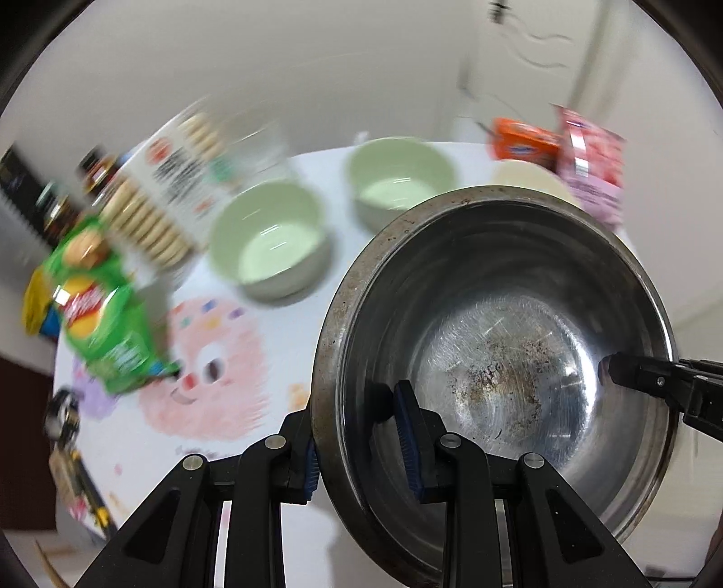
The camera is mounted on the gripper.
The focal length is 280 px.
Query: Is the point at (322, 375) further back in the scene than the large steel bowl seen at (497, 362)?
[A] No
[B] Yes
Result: A
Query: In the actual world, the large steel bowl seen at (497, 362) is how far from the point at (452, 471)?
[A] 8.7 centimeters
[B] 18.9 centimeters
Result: A
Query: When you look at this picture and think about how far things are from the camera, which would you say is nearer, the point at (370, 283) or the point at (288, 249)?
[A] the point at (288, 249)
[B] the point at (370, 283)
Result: B
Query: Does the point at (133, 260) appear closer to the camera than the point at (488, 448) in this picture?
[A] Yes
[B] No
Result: B
